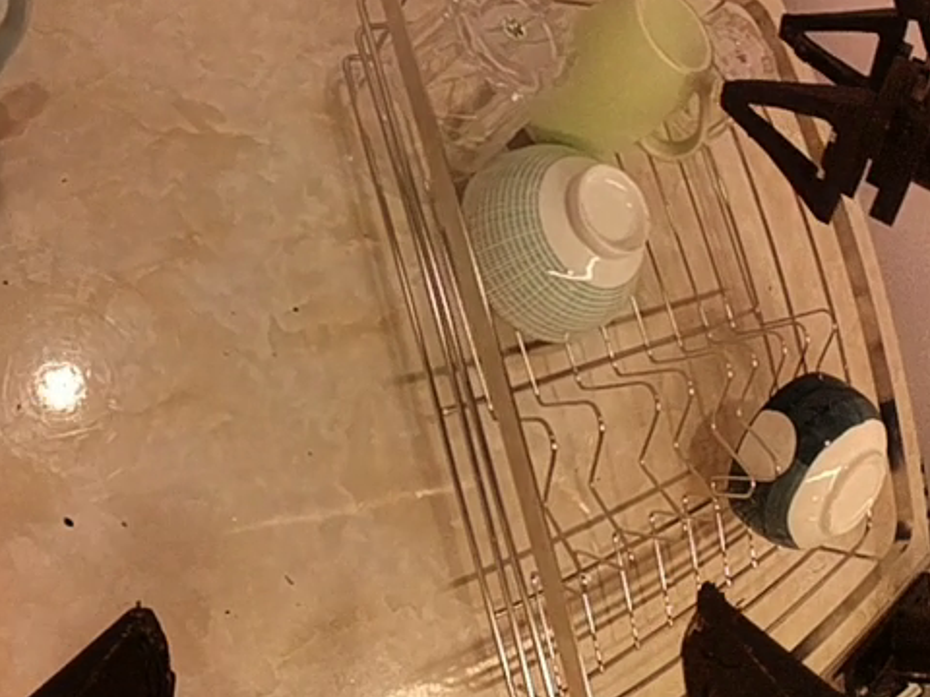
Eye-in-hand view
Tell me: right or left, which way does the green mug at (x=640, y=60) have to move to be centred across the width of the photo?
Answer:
left
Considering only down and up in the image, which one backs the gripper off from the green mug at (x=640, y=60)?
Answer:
down
